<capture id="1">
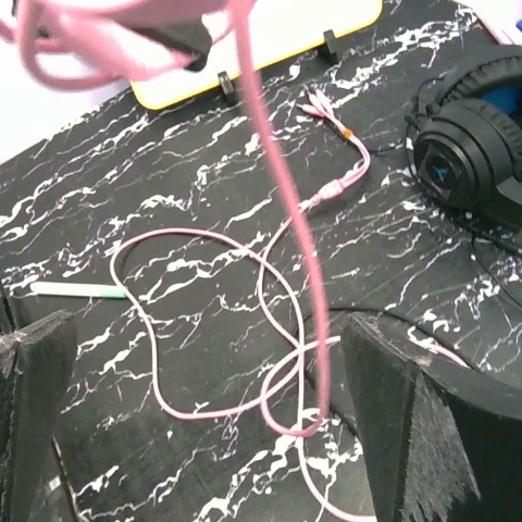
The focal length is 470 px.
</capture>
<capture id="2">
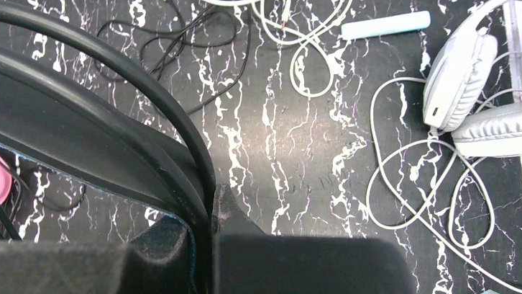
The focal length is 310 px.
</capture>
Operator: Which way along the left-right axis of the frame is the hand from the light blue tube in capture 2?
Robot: left
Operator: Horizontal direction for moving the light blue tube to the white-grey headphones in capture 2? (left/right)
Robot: right
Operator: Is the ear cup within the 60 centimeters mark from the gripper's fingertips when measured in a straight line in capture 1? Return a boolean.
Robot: true
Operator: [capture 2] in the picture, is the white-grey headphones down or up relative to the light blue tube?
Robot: down
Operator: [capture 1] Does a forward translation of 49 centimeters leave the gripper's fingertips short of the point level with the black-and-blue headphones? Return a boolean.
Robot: false
